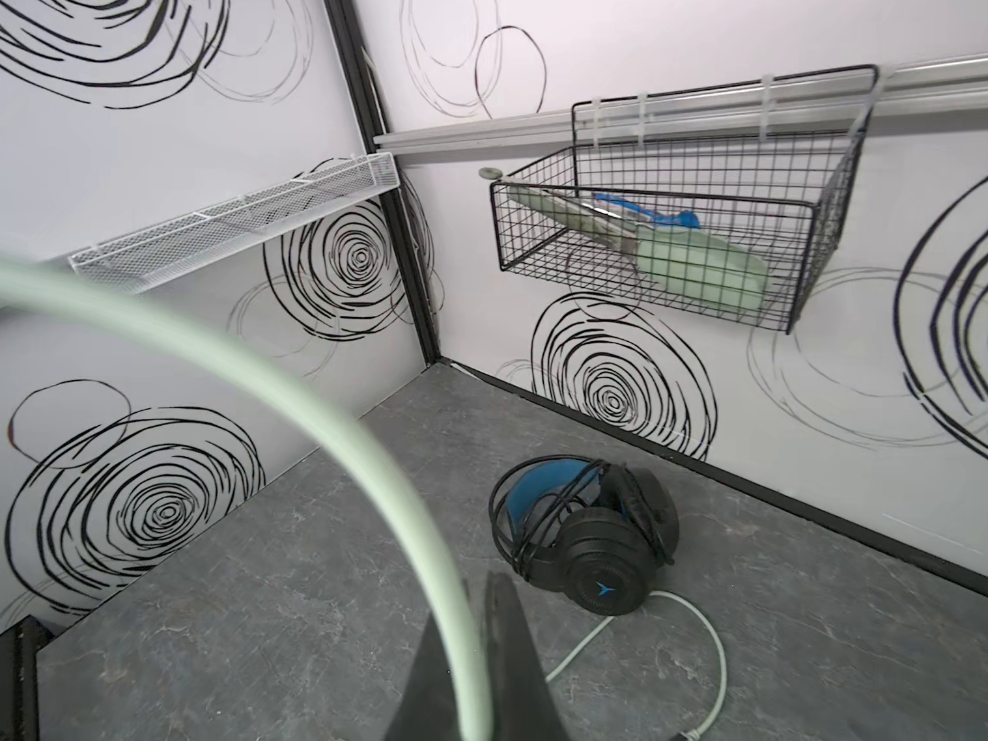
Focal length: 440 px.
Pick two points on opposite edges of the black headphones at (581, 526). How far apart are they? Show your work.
Actual span ≈ 16.5 cm
Opposite edges: (566, 595), (597, 459)
Apparent span = sqrt((597 - 566)^2 + (595 - 459)^2) = 139 px
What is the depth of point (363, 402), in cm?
90.9
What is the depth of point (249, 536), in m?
0.64
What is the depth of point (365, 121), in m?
0.76
